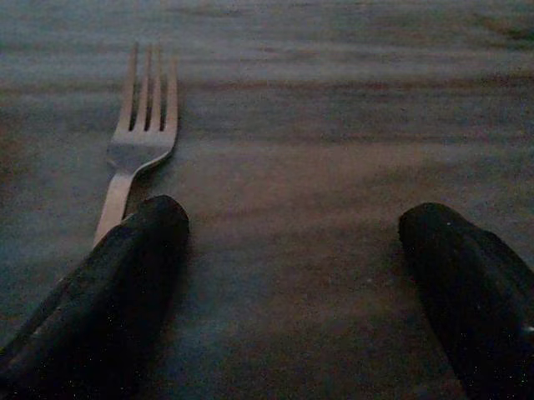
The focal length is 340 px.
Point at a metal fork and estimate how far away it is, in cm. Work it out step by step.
Pixel: (142, 143)
Edge pixels: (110, 142), (167, 156)
Size in the image = sqrt((167 - 110)^2 + (156 - 142)^2) = 59 px
Actual size ≈ 2.1 cm
Distance = focal length * actual size / size in the image = 340 * 2.1 / 59 = 12.1 cm
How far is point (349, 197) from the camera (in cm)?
11.2
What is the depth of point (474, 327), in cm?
6.6
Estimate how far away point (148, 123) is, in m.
0.13
